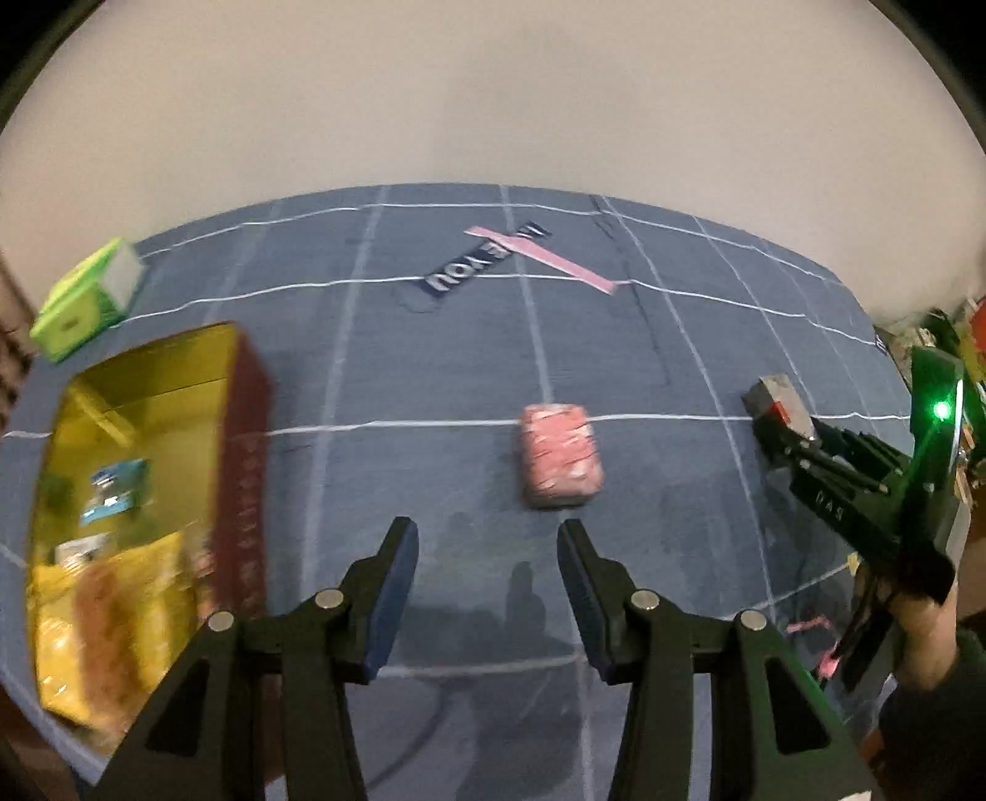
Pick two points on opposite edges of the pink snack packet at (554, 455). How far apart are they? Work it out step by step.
Actual size ≈ 3.7 cm
Edge pixels: (521, 458), (598, 452)
Apparent size = √((598 - 521)² + (458 - 452)²) = 77 px
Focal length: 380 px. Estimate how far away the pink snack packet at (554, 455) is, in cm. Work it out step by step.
Depth = focal length · actual size / apparent size = 380 · 3.7 / 77 = 18.3 cm
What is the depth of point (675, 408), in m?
0.221
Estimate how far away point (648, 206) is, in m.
0.372
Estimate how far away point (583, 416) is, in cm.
18.5
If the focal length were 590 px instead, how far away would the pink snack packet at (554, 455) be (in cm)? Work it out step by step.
Depth = focal length · actual size / apparent size = 590 · 3.7 / 77 = 28.4 cm
